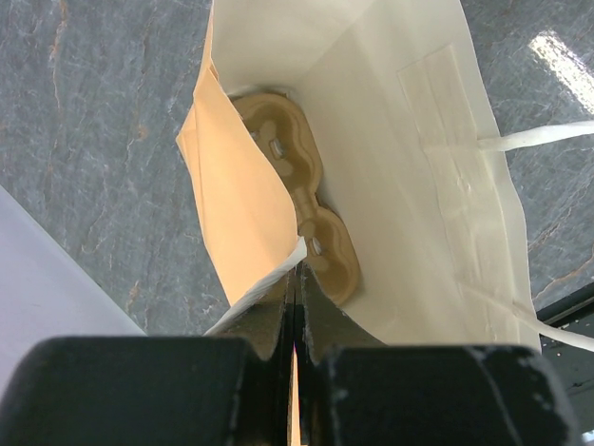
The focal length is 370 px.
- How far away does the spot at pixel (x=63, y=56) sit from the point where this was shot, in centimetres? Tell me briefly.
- From the lens, the spot at pixel (x=63, y=56) is about 45.2 cm away.
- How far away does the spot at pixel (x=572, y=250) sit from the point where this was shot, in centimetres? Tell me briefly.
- From the lens, the spot at pixel (x=572, y=250) is about 33.3 cm away.
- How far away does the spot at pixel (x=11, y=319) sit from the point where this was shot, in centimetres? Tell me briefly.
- From the lens, the spot at pixel (x=11, y=319) is about 54.0 cm away.
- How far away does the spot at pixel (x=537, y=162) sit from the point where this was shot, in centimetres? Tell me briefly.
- From the lens, the spot at pixel (x=537, y=162) is about 31.9 cm away.
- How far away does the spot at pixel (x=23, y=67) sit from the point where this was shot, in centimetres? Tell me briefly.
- From the lens, the spot at pixel (x=23, y=67) is about 47.9 cm away.
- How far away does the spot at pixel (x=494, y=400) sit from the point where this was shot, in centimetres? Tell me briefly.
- From the lens, the spot at pixel (x=494, y=400) is about 3.1 cm away.
